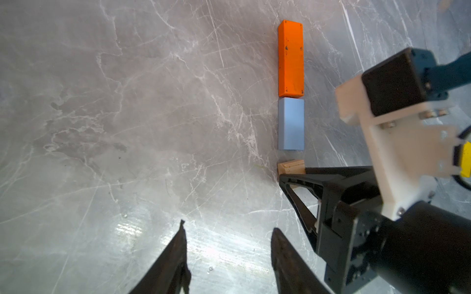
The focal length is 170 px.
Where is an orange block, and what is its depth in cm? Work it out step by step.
Location: (290, 50)
Opposite edges: (290, 21), (291, 97)
Span in pixels = sqrt((291 - 290)**2 + (97 - 21)**2) = 76 px
Actual span ~ 9.1 cm
Distance = focal length * actual span / span in pixels = 170 * 9.1 / 76 = 20.4 cm
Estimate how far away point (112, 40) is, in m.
0.166
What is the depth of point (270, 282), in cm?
20.2
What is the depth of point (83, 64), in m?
0.158
